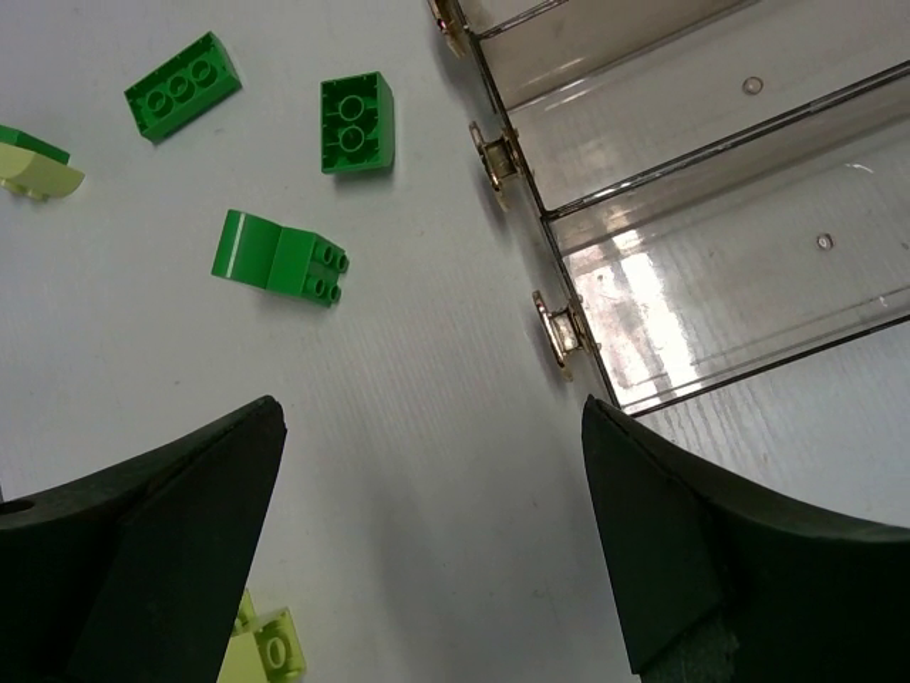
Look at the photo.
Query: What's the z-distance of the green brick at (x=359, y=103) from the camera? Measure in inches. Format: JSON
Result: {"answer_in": 10.9}
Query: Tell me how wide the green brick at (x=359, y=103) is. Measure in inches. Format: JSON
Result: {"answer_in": 1.4}
